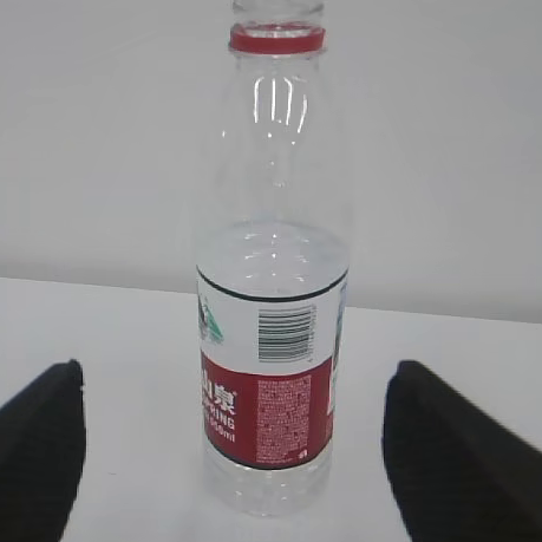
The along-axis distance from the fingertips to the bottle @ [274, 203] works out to 97 mm.
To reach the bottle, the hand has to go right.
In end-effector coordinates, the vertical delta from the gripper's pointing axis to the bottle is 7 mm up.
